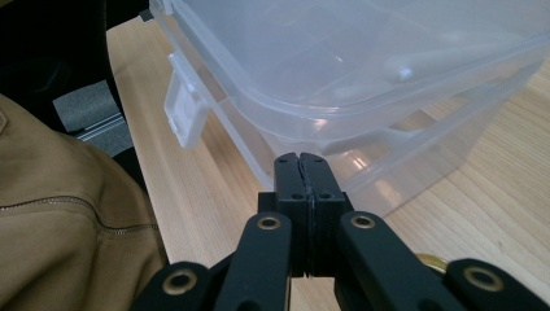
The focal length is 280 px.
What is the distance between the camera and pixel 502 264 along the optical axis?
0.19 m

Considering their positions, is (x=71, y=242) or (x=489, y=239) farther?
(x=71, y=242)

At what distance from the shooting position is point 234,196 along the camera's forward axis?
10.31 inches

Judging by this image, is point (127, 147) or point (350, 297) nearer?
point (350, 297)

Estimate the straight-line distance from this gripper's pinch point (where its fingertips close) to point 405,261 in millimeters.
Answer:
61

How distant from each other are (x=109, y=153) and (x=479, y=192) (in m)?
1.32

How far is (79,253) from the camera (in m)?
0.24

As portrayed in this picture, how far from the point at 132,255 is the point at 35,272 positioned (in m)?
0.08

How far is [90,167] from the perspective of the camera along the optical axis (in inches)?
12.65

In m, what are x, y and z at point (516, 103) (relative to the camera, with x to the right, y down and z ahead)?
(0.230, -0.050, 0.266)

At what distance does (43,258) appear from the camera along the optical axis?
21.7cm

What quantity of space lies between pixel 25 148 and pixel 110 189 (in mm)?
91

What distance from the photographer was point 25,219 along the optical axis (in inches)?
8.89

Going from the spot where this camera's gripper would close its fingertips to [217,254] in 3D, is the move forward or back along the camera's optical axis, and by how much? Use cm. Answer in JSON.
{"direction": "forward", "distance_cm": 12.0}

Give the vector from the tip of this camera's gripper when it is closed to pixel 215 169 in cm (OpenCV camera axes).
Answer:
(-6.8, 0.7, 17.3)

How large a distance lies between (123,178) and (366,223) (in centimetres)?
35.6

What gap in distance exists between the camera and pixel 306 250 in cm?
8.1

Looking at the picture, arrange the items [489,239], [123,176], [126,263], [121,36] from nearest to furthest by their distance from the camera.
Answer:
1. [489,239]
2. [126,263]
3. [123,176]
4. [121,36]

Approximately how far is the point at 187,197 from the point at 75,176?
0.406 feet

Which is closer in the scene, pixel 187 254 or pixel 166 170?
pixel 187 254

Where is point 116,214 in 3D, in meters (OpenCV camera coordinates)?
(-0.177, 0.066, 0.313)

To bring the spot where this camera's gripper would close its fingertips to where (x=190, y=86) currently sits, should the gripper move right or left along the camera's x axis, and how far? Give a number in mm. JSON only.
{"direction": "left", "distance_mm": 72}

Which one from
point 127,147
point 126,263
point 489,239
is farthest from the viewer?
point 127,147

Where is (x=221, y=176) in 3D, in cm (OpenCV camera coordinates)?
(-5.2, 2.1, 27.8)

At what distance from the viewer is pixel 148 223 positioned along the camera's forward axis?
31.6 centimetres

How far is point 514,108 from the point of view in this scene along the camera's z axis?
0.26 m

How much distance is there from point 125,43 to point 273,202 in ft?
1.70
